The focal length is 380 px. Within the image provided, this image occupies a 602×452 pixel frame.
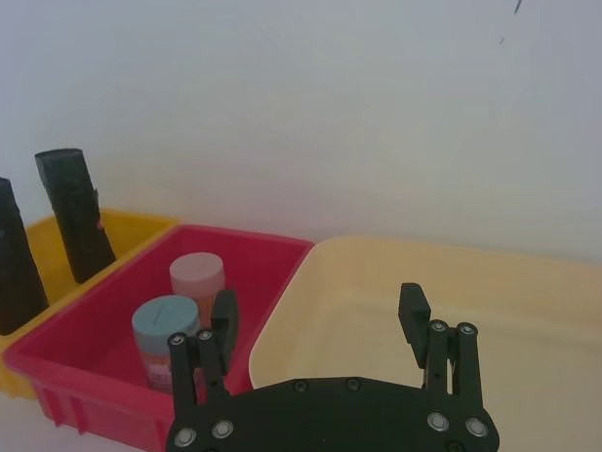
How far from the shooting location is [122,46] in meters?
0.459

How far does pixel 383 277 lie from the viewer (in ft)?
1.467

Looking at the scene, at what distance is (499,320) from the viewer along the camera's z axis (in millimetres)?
413

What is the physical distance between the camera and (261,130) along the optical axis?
17.90 inches

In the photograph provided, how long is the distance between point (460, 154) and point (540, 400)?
23.7 centimetres

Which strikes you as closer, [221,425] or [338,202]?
[221,425]

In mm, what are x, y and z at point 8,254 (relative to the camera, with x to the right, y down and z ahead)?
(-248, 24, 323)

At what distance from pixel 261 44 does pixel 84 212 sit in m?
0.275

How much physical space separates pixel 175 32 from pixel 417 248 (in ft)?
1.200

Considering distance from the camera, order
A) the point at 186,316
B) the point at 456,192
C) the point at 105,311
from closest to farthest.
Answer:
1. the point at 186,316
2. the point at 105,311
3. the point at 456,192

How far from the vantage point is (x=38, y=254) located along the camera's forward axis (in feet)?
1.580

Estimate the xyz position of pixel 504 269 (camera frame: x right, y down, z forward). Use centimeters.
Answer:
(21.4, 4.6, 39.8)

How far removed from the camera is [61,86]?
0.504m

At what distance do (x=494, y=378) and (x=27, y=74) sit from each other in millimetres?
661

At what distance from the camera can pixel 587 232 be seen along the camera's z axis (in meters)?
0.387

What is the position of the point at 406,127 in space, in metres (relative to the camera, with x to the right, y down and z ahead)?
(0.110, -0.103, 0.400)

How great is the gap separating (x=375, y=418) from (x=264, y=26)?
39.9 cm

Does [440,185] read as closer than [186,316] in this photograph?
No

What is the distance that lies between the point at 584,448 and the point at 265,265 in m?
0.327

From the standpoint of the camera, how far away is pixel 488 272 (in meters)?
0.407

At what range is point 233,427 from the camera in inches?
4.09

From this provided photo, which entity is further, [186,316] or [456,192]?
[456,192]

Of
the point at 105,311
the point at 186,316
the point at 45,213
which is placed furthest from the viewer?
the point at 45,213
